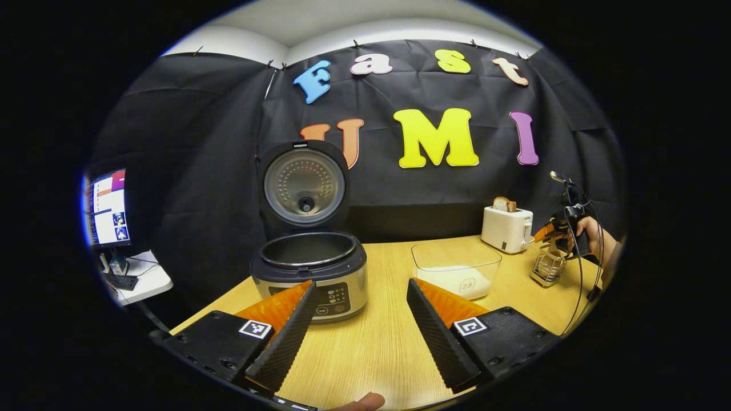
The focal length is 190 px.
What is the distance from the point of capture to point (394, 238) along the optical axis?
77.0 centimetres

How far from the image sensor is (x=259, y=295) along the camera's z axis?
1.064 ft

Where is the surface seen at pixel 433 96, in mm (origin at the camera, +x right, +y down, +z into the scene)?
(293, -539, 599)

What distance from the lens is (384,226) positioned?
0.761 metres

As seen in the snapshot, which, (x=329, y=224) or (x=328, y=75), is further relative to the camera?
(x=328, y=75)

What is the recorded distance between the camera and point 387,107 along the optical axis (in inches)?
26.49

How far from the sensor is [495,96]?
0.486m

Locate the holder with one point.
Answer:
[547,266]

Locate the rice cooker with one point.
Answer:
(308,273)

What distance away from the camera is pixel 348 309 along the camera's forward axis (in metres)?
0.238

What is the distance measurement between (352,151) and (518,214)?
704 millimetres

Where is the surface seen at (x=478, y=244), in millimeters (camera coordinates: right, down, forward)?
(444, 165, 596)

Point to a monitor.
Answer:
[108,205]

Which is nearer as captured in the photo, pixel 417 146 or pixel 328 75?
pixel 417 146

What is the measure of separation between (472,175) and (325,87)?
0.876 meters

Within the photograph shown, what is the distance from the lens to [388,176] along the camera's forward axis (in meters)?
0.721

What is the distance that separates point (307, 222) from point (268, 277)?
0.214m

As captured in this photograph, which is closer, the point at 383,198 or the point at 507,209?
the point at 507,209

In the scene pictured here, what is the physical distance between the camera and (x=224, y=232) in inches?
26.55

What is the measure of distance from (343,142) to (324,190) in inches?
17.49
